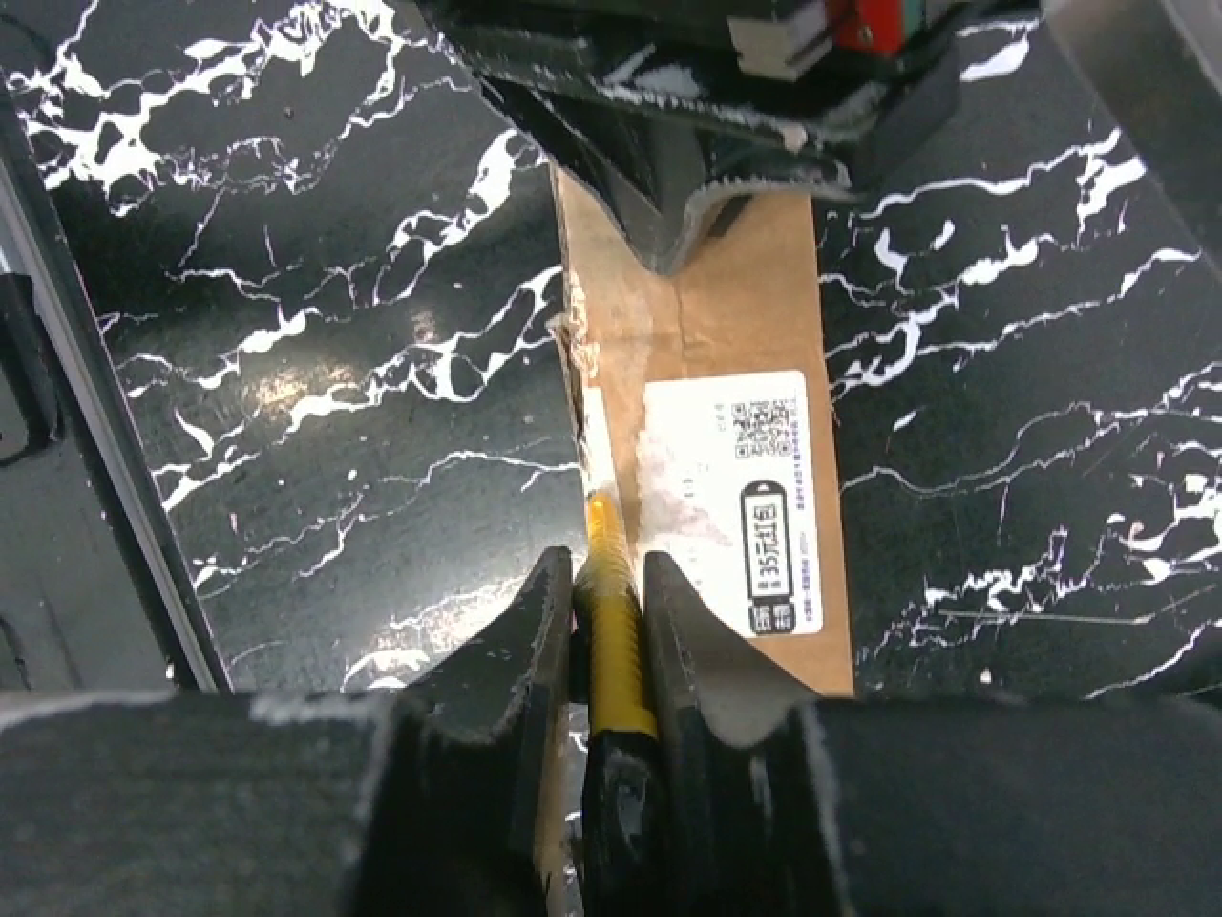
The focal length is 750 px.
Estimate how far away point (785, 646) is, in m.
0.215
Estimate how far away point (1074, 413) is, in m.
0.274
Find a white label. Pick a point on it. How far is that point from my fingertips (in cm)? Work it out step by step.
Where the fingertips would meet: at (609, 564), depth ≈ 14.9 cm
White label: at (722, 449), depth ≈ 21.4 cm
Ahead = object depth − fingertip depth = 21.4 − 14.9 = 6.5 cm
Right of the fingertips ≈ 3.1 cm
Down from the fingertips ≈ -2.4 cm
Total distance = √(ahead² + right² + down²) = √(6.5² + 3.1² + (-2.4)²) = 7.6 cm
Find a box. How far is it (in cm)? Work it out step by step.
Position in the image: (694, 371)
Opposite edges: (579, 446), (832, 424)
Size in pixels = √((832 − 579)² + (446 − 424)²) = 254 px
True size ≈ 7.2 cm
Depth = focal length × true size / size in pixels = 750 × 7.2 / 254 = 21.3 cm
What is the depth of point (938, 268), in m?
0.275
